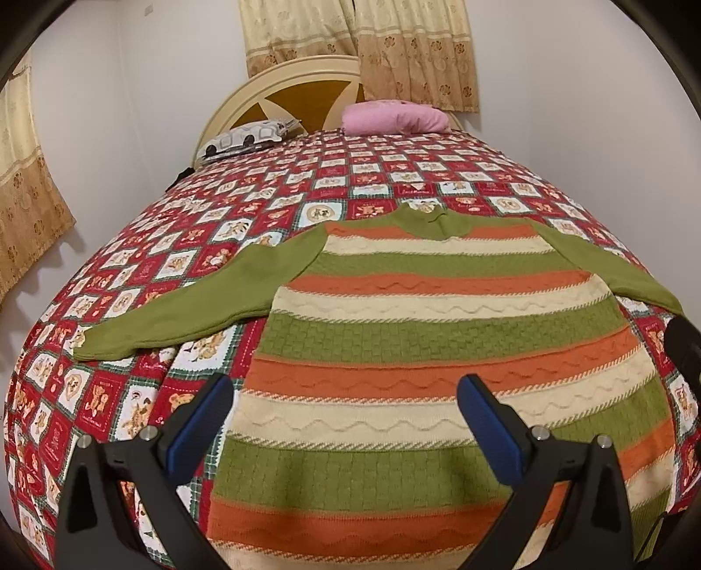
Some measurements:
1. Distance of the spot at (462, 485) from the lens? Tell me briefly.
13.3 cm, roughly.
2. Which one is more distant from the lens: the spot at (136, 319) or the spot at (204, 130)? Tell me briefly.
The spot at (204, 130) lies farther out.
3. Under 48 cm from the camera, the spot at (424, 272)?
Yes
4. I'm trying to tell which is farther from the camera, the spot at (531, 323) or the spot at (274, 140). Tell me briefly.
The spot at (274, 140) is more distant.
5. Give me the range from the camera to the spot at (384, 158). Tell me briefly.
The camera is 74.1 cm from the spot at (384, 158).
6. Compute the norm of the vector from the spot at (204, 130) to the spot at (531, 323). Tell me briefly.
approx 212.6 cm
